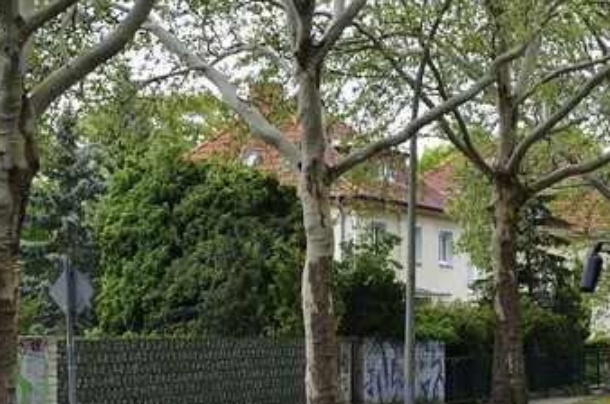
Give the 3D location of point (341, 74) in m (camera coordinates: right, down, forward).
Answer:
(0.80, -2.72, 31.36)

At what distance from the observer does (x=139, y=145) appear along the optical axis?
95.8 feet

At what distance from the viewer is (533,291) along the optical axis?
164 feet

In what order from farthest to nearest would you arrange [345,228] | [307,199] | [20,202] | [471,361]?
[345,228] > [471,361] > [307,199] > [20,202]

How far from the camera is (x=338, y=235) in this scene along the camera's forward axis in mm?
60441

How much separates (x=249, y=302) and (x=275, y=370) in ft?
9.94

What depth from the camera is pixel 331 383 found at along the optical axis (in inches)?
1061

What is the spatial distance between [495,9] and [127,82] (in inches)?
283

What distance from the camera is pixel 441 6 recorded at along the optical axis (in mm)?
26997

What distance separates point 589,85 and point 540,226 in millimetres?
21428

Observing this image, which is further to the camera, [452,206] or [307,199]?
[452,206]

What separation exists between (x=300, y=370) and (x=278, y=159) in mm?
18822

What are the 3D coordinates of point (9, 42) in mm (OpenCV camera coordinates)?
(-3626, -1959, 18583)

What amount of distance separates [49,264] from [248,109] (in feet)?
66.5

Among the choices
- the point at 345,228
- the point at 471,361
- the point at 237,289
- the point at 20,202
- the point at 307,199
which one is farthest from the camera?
the point at 345,228

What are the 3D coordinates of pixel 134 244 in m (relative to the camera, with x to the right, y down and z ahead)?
(-4.28, 1.09, 37.24)

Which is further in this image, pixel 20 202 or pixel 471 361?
pixel 471 361

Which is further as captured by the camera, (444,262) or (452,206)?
(444,262)

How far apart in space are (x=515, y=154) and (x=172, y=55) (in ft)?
30.0

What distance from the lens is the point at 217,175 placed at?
118ft

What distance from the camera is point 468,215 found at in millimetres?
46540

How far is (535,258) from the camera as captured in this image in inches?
1969

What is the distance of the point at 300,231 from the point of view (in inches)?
1365
